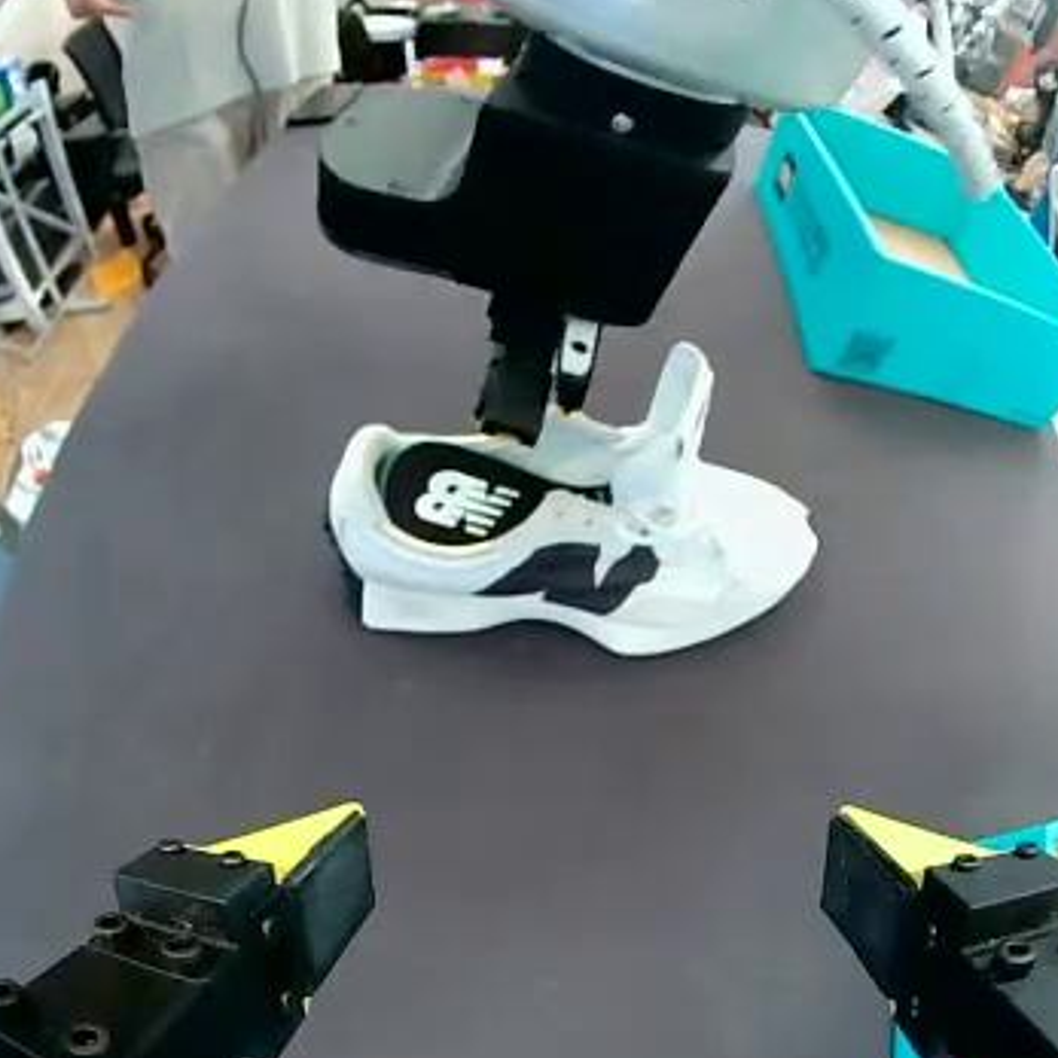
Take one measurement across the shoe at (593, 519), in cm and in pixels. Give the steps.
True span ≈ 23.9 cm
Edges: (360, 581), (752, 478)
Span in the image = √((752 − 360)² + (581 − 478)²) = 405 px
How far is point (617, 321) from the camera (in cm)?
18.1
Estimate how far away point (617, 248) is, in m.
0.155
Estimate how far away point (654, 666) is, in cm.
39.0
